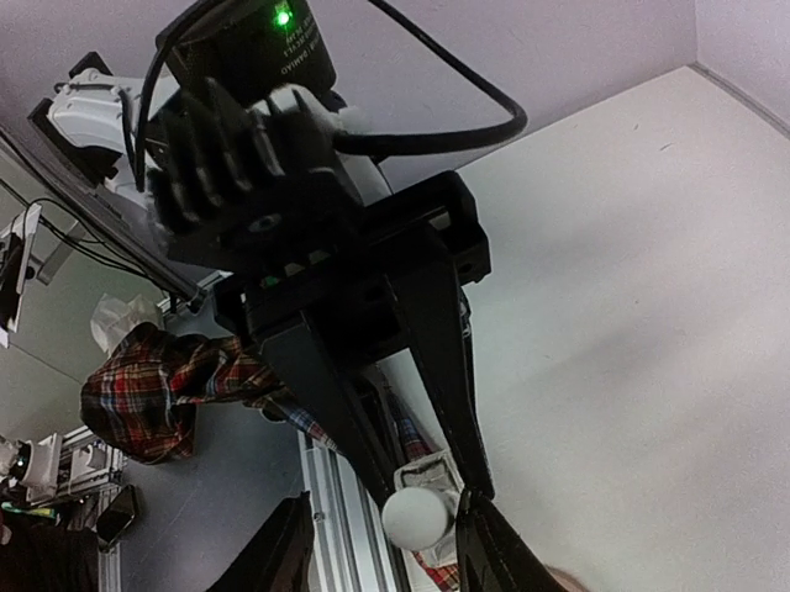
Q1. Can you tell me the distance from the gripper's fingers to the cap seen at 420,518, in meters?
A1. ~0.006 m

